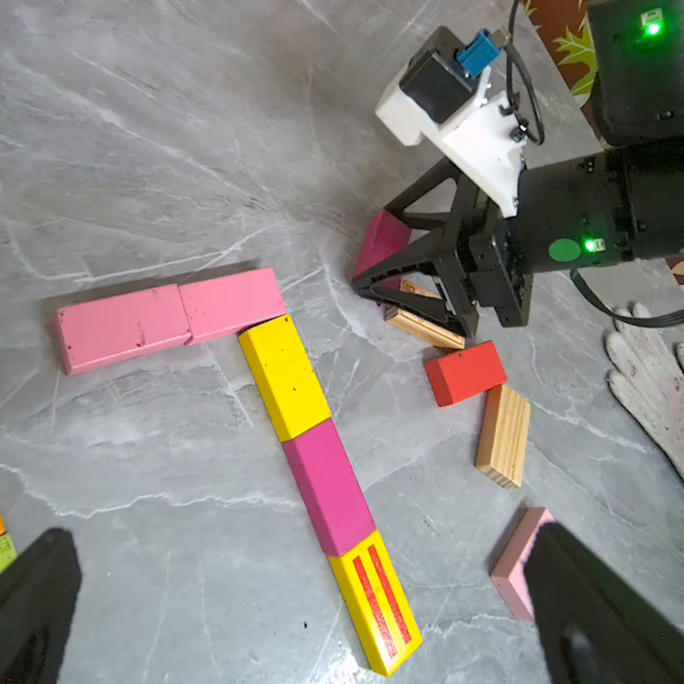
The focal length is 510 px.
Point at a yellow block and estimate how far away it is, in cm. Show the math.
Pixel: (287, 381)
Edge pixels: (259, 388), (311, 367)
Size in pixels = sqrt((311 - 259)**2 + (388 - 367)**2) = 56 px
Physical size ~ 3.2 cm
Distance = focal length * physical size / size in pixels = 510 * 3.2 / 56 = 29.1 cm
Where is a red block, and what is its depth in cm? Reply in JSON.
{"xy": [463, 375], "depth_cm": 35.1}
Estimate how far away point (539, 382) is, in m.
0.408
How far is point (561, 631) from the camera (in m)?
0.085
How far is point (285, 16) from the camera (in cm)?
41.7
